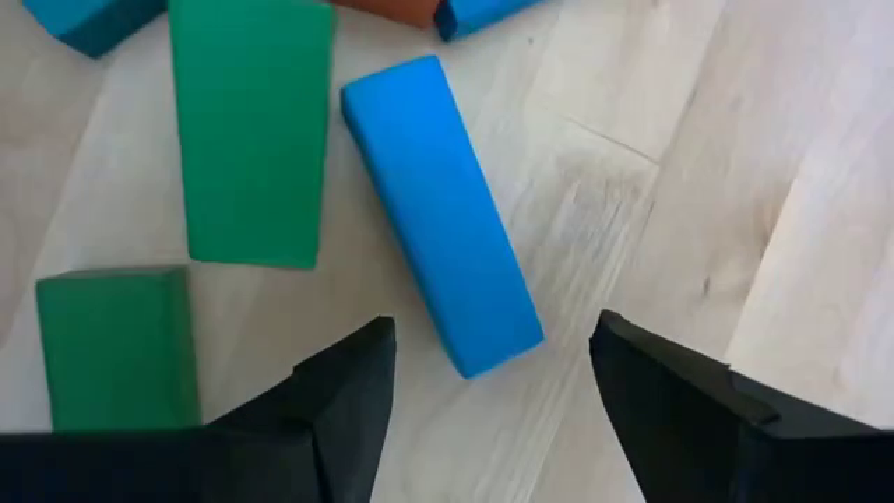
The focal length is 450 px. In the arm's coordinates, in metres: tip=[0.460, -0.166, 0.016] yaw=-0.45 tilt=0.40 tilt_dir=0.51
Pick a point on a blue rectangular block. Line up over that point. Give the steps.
Blue rectangular block: pixel (440, 211)
Spot straight below the gripper: (492, 328)
Error right in the picture: about -0.013 m
Error up in the picture: about 0.028 m
Picture right, in the arm's axes = (cos(yaw), sin(yaw)) = (cos(-0.45), sin(-0.45)) = (0.900, -0.435)
Picture up, in the arm's axes = (-sin(yaw), cos(yaw)) = (0.435, 0.900)
Move = error right * picture right + error up * picture up = -0.013 * (0.900, -0.435) + 0.028 * (0.435, 0.900) = (0.000, 0.031) m
Goal = tip + move = (0.460, -0.166) + (0.000, 0.031) = (0.460, -0.135) m
Length of the move = sqrt(0.000^2 + 0.031^2) = 0.031 m
Lined up to begin with (within 0.02 m)? 0.031 >= 0.02, so no
